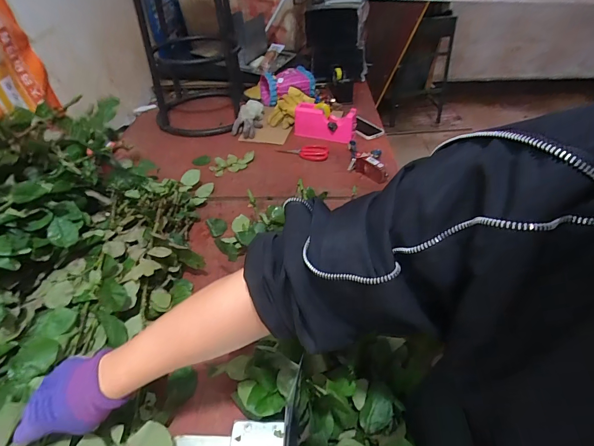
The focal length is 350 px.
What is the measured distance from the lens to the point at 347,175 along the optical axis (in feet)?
3.370

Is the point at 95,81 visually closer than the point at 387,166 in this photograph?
No

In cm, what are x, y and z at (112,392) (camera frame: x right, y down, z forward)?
(-20.5, 18.9, 38.5)

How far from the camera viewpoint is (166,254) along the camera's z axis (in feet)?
2.195

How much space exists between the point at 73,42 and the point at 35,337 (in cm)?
111.3

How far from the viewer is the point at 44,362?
1.562 ft

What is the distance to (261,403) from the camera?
1.566 feet

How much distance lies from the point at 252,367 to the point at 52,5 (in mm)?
1264

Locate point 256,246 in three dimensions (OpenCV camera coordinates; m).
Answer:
(-0.039, 0.022, 0.329)

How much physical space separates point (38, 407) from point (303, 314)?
0.342m

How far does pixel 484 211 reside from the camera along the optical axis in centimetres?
21.0

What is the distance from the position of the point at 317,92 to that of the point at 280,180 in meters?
0.679

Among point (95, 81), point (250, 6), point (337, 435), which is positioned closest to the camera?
point (337, 435)

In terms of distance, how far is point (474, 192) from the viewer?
21.5 centimetres

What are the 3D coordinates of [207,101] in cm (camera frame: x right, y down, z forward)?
(-38.3, -51.6, 147.3)

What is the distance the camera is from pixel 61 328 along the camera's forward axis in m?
0.528

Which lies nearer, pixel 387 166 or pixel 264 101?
pixel 387 166

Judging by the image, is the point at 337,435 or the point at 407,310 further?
the point at 337,435

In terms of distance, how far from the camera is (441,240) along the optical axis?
0.232 m

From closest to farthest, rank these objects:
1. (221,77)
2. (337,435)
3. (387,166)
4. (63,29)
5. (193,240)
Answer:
(337,435) → (193,240) → (387,166) → (63,29) → (221,77)

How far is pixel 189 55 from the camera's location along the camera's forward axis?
1.647 metres

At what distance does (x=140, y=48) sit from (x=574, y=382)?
4.879 ft

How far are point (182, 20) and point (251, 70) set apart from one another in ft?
2.514
